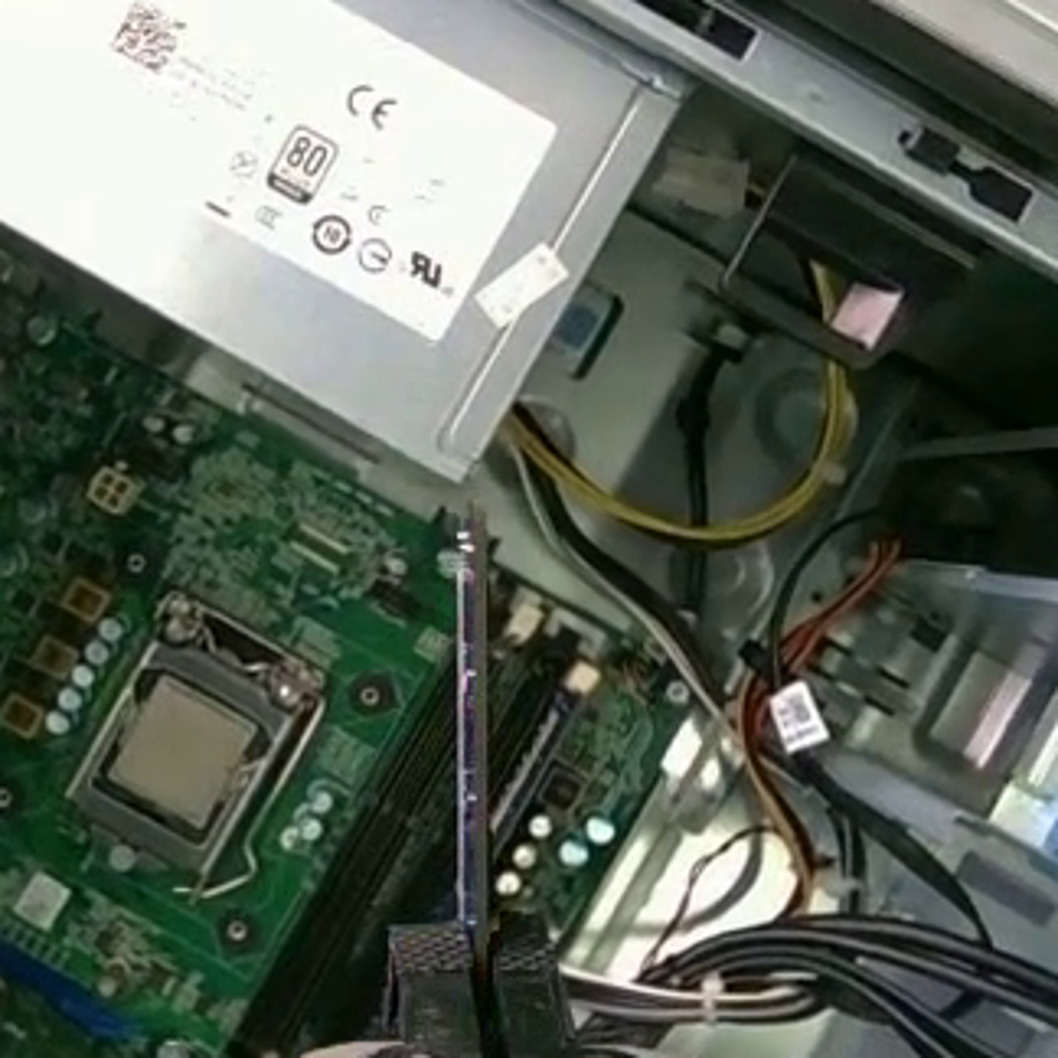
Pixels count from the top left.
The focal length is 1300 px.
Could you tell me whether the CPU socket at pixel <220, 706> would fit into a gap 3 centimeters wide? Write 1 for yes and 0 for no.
0

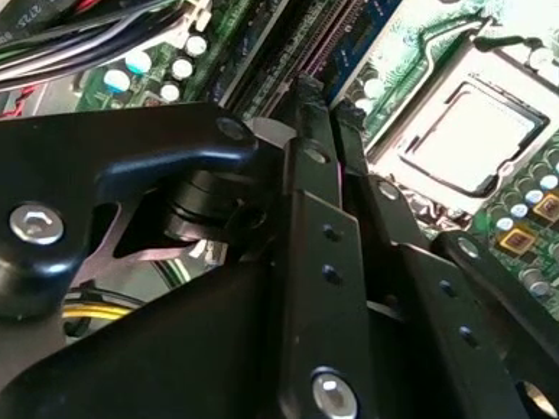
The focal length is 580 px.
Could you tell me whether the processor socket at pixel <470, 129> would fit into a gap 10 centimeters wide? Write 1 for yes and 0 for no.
1

